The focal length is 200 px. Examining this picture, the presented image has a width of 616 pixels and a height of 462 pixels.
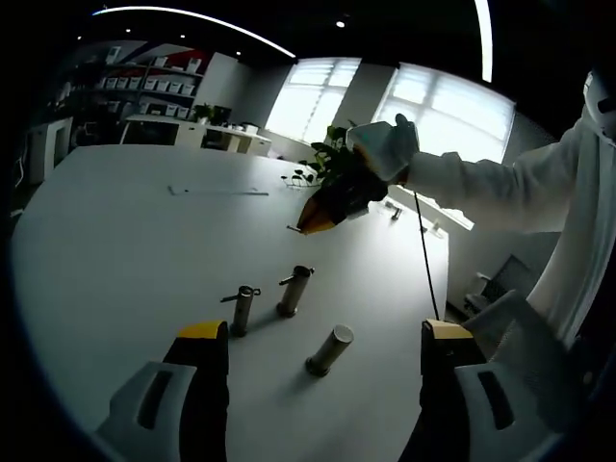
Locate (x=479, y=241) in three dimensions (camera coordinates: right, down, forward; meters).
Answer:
(1.818, 0.073, 1.797)

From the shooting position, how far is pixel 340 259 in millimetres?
413

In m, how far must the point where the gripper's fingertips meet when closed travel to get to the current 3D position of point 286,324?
0.12

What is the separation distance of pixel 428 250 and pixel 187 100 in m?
5.50

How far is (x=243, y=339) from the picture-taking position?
0.18 meters

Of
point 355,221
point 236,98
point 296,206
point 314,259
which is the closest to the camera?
point 314,259

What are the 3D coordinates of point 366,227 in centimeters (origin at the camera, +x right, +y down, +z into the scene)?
(15.7, -2.4, 68.4)

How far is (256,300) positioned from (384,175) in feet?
0.70

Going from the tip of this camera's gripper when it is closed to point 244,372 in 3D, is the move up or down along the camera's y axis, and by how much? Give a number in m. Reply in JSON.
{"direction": "down", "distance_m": 0.067}

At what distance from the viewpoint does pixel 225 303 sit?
0.21 m

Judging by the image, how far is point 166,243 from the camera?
0.773 feet

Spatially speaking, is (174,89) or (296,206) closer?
(296,206)

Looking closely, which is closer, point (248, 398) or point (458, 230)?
point (248, 398)

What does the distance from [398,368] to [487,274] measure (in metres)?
2.40

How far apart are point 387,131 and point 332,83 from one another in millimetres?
3673

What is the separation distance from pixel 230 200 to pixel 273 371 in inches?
15.59

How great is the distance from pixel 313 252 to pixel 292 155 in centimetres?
338.4

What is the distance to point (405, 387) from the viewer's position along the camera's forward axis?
0.18 m

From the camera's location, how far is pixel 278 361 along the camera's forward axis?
17.1cm

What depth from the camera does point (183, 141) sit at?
2078 mm

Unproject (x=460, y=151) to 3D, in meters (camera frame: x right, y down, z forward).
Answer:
(1.696, -1.006, 1.880)

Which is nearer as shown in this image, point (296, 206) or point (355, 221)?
point (296, 206)

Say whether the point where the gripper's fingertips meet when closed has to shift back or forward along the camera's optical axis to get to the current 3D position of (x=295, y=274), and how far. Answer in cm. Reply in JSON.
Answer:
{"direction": "forward", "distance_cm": 9.2}

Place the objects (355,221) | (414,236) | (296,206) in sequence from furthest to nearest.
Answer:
(414,236)
(355,221)
(296,206)

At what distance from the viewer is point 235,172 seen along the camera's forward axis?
65.9 cm

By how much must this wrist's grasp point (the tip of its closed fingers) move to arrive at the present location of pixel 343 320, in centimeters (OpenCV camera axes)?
(2.8, 5.9, 14.3)

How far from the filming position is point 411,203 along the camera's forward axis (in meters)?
2.29
